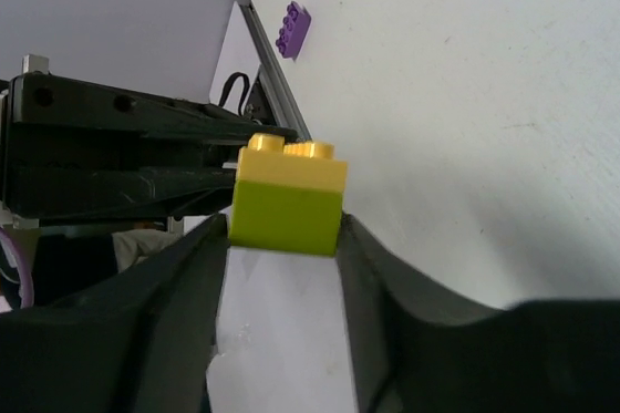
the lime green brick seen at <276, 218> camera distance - 0.127 m.
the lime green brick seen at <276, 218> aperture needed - 0.019 m.
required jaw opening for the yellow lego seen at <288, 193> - 0.031 m.
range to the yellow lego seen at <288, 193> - 0.127 m.
